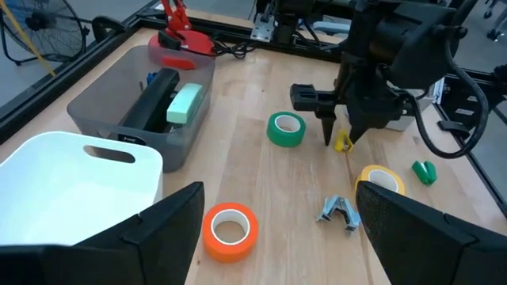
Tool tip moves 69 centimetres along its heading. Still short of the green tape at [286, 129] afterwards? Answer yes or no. no
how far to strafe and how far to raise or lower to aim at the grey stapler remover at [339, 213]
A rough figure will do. right 10 centimetres, down 14 centimetres
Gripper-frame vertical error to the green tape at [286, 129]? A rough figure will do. down 7 centimetres
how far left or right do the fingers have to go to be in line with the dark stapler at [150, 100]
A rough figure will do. left 16 centimetres
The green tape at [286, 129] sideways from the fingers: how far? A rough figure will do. right 4 centimetres
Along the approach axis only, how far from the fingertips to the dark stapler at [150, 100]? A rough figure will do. 28 centimetres
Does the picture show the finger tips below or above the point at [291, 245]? above
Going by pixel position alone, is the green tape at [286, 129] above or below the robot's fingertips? above
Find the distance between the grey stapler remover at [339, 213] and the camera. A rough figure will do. 34 centimetres
